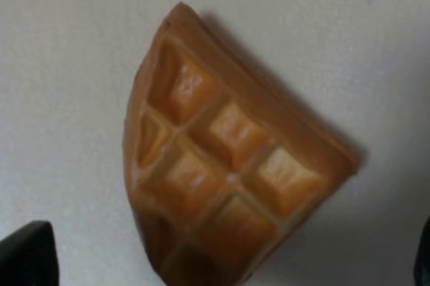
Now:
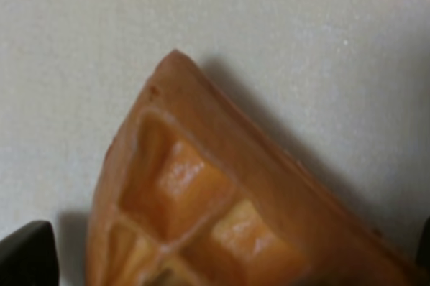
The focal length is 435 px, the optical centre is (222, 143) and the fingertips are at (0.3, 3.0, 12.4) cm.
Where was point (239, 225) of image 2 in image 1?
[227, 122]
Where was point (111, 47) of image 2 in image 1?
[135, 3]
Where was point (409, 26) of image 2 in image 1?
out of view
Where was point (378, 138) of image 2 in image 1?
[327, 67]
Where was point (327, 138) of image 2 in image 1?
[290, 69]
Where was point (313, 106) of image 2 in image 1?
[279, 47]
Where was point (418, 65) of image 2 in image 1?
[353, 13]
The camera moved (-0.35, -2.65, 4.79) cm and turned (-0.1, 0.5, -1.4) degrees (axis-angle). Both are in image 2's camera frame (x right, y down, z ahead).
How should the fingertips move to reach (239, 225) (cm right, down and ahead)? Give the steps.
Same point in image 1: (227, 122)
Lens distortion: small
Without the rotation = (227, 122) rotated by (0.1, -0.5, 1.4) degrees = (224, 121)
Shift in y = 121 − 225 = -104 px
Pixels from centre = 121 − 143 = -22 px
Depth = (focal length × move down − pixels from centre × move ahead) / shift = (435 × (-2.65) − (-22) × 4.79) / (-104) = (-1152.75 − (-105.38)) / (-104) = -1047.37 / (-104) = 10.1 cm
Right of the camera = (x − centre x) × depth / focal length = (239 − 222) × 10.1 / 435 = 0.4 cm
Down from the camera = (y − centre y) × depth / focal length = (225 − 143) × 10.1 / 435 = 1.9 cm
Offset = (right, down, depth) − fingertips = (0.4, 1.9, 10.1) − (0.3, 3.0, 12.4) = (0.1, -1.1, -2.3) cm
Is that point where the fingertips would close? no
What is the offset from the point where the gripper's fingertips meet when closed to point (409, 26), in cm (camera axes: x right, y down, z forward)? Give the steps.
Same point in image 1: out of view, so can't triangulate
Depth ≈ 11.3 cm
Right of the camera = (x − centre x) × depth / focal length = (409 − 222) × 11.3 / 435 = 4.9 cm
Down from the camera = (y − centre y) × depth / focal length = (26 − 143) × 11.3 / 435 = -3.0 cm
Offset = (right, down, depth) − fingertips = (4.9, -3.0, 11.3) − (0.3, 3.0, 12.4) = (4.6, -6.0, -1.1) cm
Is that point where the fingertips would close? no
